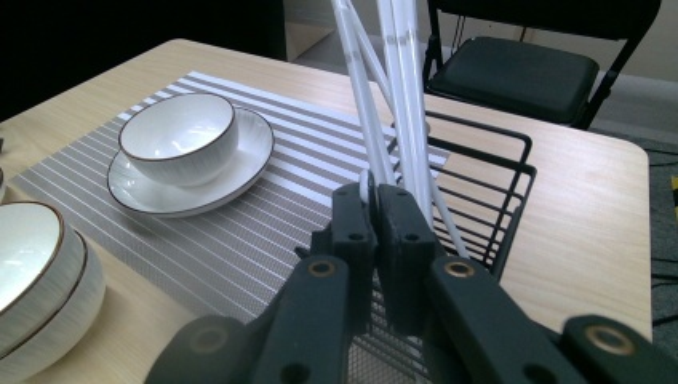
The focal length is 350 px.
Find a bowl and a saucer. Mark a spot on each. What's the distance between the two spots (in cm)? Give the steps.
Bowl: pixel (178, 140), depth: about 37.7 cm
Saucer: pixel (163, 200), depth: about 36.9 cm
Difference in the image plane: about 6.7 cm
Depth difference = 37.7 - 36.9 = 0.8 cm
Total distance = sqrt(difference in the image plane^2 + depth difference^2) = sqrt(6.7^2 + 0.8^2) = 6.7 cm
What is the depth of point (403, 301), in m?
0.080
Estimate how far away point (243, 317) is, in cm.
27.9
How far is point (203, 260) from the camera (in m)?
0.320
